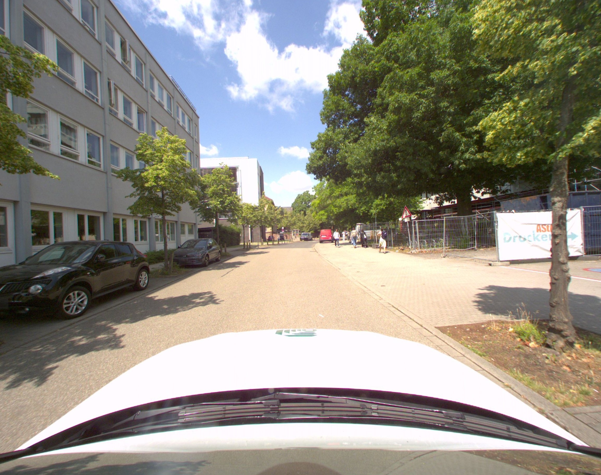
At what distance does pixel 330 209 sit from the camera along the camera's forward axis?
4355 cm

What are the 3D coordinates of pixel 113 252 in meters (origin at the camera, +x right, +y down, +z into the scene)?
(-5.01, 0.40, 6.66)

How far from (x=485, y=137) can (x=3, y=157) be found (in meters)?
7.05

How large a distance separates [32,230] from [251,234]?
43600mm

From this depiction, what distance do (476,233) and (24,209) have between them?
28628 millimetres

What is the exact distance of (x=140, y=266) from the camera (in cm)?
781

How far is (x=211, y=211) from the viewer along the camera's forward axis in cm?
1776

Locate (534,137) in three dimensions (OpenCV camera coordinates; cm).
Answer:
(274, -116, 304)

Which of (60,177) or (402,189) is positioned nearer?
(60,177)

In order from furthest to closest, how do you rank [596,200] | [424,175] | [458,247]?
[424,175] → [458,247] → [596,200]

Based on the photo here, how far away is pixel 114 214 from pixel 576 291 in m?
19.6

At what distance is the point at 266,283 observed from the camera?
7.89 meters

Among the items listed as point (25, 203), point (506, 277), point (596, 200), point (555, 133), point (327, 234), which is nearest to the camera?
point (555, 133)

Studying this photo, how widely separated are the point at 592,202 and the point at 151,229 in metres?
24.3

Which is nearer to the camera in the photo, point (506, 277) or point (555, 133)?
point (555, 133)

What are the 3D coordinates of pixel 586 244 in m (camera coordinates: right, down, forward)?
(11.46, 0.26, 10.57)

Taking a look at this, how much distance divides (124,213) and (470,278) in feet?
59.4

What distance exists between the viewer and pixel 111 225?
14.2 metres

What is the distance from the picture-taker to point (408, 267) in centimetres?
1000

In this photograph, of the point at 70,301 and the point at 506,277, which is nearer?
the point at 70,301

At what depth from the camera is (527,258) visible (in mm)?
10785

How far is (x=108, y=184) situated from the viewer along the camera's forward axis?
1406 cm

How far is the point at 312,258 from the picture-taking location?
51.0 ft
